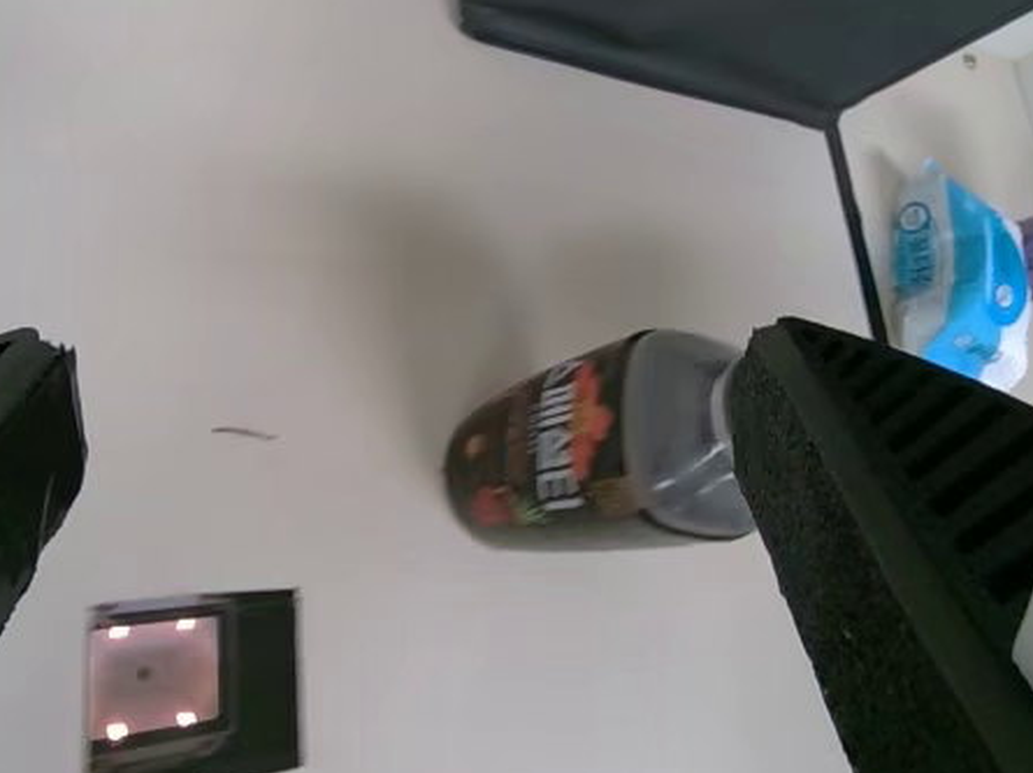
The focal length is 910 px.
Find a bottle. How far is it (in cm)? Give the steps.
Position in the image: (602, 453)
Opposite edges: (589, 353), (603, 545)
Size in the image = √((603 - 589)² + (545 - 353)²) = 193 px
True size ≈ 6.4 cm
Distance = focal length × true size / size in the image = 910 × 6.4 / 193 = 30.2 cm
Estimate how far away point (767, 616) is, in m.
0.452
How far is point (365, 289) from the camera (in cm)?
38.2
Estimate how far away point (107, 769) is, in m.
0.280
